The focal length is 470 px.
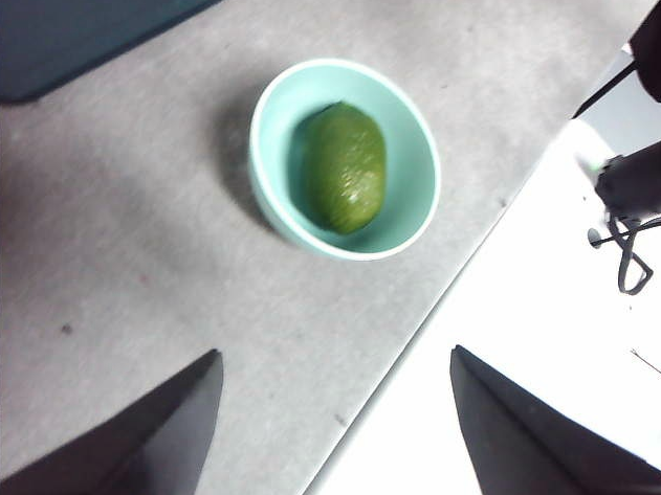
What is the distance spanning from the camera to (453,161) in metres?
0.382

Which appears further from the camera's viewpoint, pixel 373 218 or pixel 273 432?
pixel 373 218

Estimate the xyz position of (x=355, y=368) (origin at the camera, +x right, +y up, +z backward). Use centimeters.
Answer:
(1.6, -7.8, -30.5)

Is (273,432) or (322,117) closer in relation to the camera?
(273,432)

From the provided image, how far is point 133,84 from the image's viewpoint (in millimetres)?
287

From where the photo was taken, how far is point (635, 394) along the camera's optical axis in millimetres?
405

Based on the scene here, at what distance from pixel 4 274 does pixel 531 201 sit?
37.8 cm

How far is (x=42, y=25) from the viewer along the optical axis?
0.890ft

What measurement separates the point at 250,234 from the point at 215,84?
0.102m

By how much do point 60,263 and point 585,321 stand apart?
388 mm

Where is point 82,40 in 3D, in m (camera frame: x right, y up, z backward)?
(-0.144, 0.120, -0.279)

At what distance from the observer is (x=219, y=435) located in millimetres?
262

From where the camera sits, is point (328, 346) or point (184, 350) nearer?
point (184, 350)

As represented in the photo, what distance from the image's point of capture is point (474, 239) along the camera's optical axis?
14.63 inches

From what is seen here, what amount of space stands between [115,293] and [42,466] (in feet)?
0.642

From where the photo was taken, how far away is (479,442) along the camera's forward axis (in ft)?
0.333

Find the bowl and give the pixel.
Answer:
(269, 132)

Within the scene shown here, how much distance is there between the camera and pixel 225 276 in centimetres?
28.4
